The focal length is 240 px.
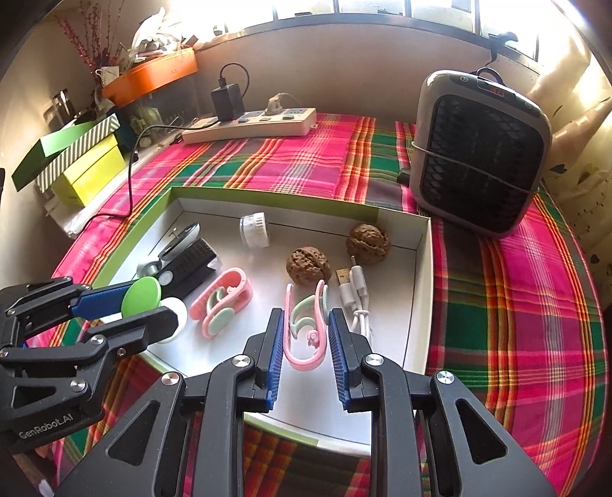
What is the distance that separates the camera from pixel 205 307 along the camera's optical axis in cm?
14.7

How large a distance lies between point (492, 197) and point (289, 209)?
16.5cm

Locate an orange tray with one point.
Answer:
(149, 77)

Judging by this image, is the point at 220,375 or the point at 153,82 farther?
the point at 153,82

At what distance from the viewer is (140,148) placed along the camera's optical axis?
17.29 inches

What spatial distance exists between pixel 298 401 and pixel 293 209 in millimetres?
134

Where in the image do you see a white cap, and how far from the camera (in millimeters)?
(254, 228), 167 millimeters

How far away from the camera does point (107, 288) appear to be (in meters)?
0.105

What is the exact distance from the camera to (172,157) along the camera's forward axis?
354 mm

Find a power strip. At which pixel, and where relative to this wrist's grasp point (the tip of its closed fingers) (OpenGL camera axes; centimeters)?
(248, 126), offset (-9.0, 24.5, -19.9)

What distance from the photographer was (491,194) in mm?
135

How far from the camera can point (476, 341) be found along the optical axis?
11.9 centimetres

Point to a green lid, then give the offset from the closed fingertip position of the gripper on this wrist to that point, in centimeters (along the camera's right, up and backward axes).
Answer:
(141, 296), offset (-9.3, 1.4, 2.0)

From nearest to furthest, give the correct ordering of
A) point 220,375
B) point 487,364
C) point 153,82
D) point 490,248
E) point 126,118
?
point 220,375, point 487,364, point 490,248, point 153,82, point 126,118

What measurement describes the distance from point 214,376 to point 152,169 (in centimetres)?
41.3

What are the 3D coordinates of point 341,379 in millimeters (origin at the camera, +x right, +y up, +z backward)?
(13, -43, -73)

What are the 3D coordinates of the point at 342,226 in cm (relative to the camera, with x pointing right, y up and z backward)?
(2.9, 2.3, -17.6)

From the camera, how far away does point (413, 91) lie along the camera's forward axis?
1.077 feet

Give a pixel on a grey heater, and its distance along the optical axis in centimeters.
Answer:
(478, 153), 12.4 centimeters

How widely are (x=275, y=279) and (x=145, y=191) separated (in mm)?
270

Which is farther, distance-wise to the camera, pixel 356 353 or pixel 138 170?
pixel 138 170

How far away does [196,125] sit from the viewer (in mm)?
377

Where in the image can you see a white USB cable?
(354, 294)
